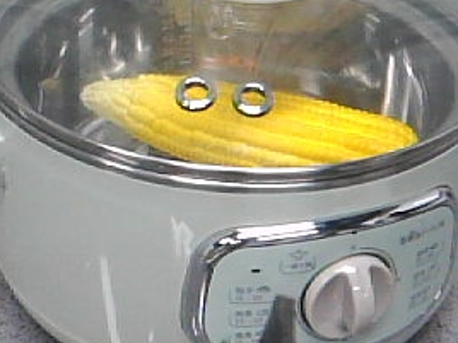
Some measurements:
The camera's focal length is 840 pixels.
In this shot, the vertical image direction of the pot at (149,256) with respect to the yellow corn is down.
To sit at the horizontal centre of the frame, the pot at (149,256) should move right.
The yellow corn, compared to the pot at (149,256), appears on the right side in the image.
